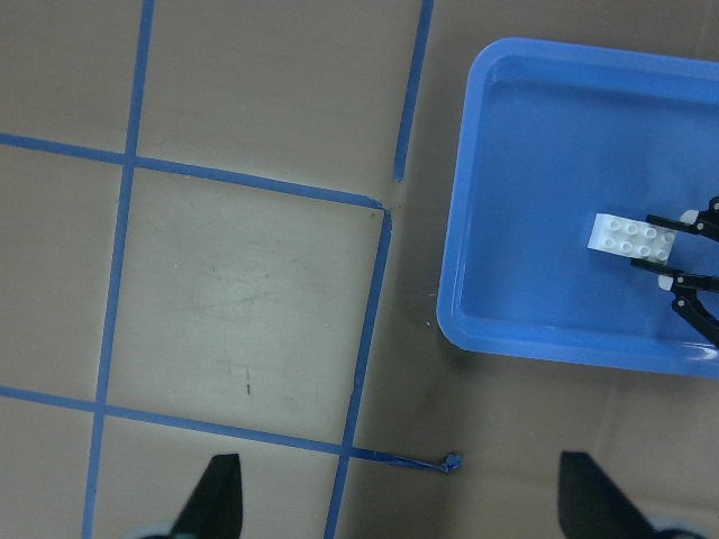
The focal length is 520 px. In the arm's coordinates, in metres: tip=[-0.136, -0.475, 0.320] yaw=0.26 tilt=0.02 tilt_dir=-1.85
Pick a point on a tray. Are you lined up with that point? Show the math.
Tray: pixel (562, 343)
Spot straight below the gripper: (380, 288)
Error right in the image ≈ 0.162 m
Error up in the image ≈ -0.047 m
Image right, in the arm's axes = (cos(yaw), sin(yaw)) = (cos(0.26), sin(0.26)) = (0.966, 0.257)
Image up, in the arm's axes = (-sin(yaw), cos(yaw)) = (-0.257, 0.966)
Move = error right · image right + error up · image up = 0.162 · (0.966, 0.257) + (-0.047) · (-0.257, 0.966) = (0.169, -0.004) m
New position = tip + move = (-0.136, -0.475) + (0.169, -0.004) = (0.033, -0.479) m
Distance to move = √(0.169² + (-0.004)²) = 0.169 m
Lined up (within 0.02 m)? 0.169 ≥ 0.02, so no
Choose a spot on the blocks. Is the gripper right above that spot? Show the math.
Blocks: pixel (629, 236)
Spot straight below the gripper: (380, 288)
Error right in the image ≈ 0.219 m
Error up in the image ≈ 0.047 m
Image right, in the arm's axes = (cos(yaw), sin(yaw)) = (cos(0.26), sin(0.26)) = (0.966, 0.257)
Image up, in the arm's axes = (-sin(yaw), cos(yaw)) = (-0.257, 0.966)
Move = error right · image right + error up · image up = 0.219 · (0.966, 0.257) + 0.047 · (-0.257, 0.966) = (0.199, 0.102) m
New position = tip + move = (-0.136, -0.475) + (0.199, 0.102) = (0.063, -0.373) m
Distance to move = √(0.199² + 0.102²) = 0.224 m
Lined up (within 0.02 m)? 0.224 ≥ 0.02, so no
